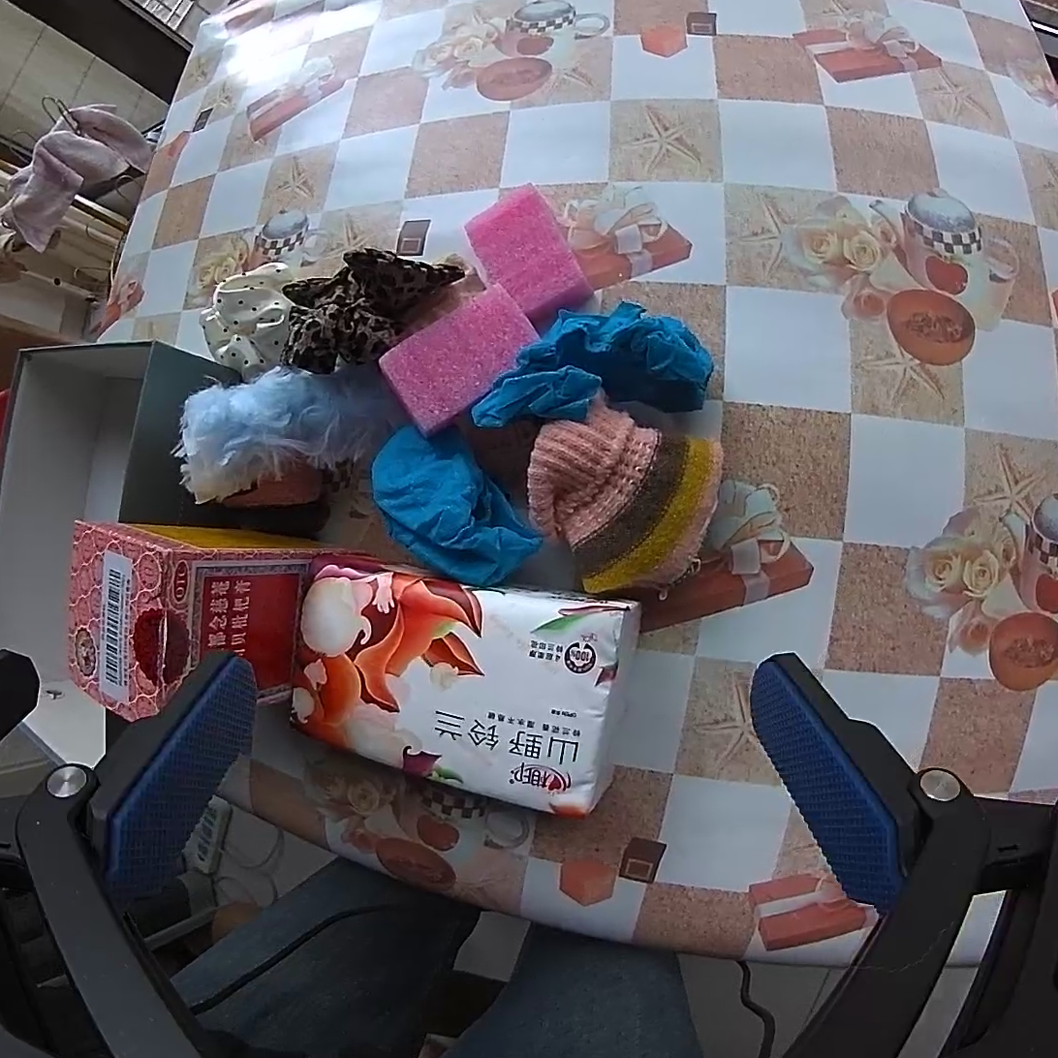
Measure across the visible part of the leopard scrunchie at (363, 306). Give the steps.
Physical span: about 8.7 cm
Opposite edges: (282, 348), (445, 263)
Span in the image = sqrt((445 - 282)^2 + (348 - 263)^2) = 184 px
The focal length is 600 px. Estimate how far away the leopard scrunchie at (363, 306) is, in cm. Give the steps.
Distance = focal length * physical span / span in the image = 600 * 8.7 / 184 = 28.4 cm
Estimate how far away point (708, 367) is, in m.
0.256
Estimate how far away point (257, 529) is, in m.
0.330
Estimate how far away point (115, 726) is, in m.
0.271
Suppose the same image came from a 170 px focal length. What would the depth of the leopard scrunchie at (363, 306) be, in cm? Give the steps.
Distance = focal length * physical span / span in the image = 170 * 8.7 / 184 = 8.0 cm
